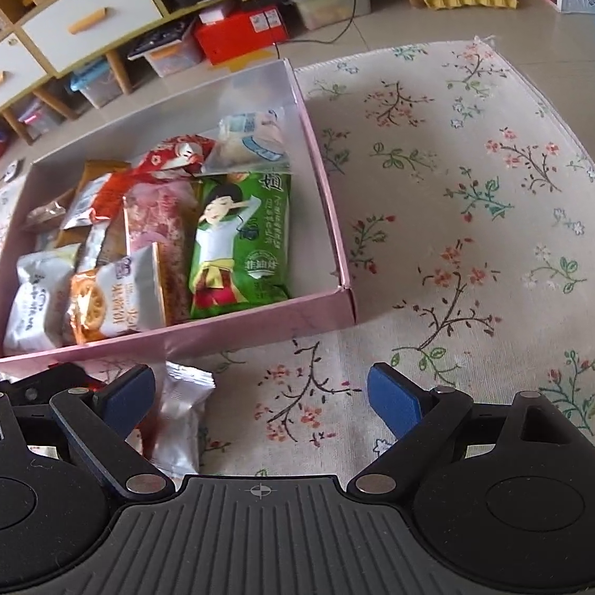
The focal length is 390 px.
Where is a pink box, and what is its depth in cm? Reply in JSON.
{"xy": [320, 305], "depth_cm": 17.4}
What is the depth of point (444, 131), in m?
0.238
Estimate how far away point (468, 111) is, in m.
0.238
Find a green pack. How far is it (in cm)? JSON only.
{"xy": [239, 264], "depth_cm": 18.5}
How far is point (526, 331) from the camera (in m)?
0.165
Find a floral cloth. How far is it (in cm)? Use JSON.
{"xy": [498, 264], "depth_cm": 18.6}
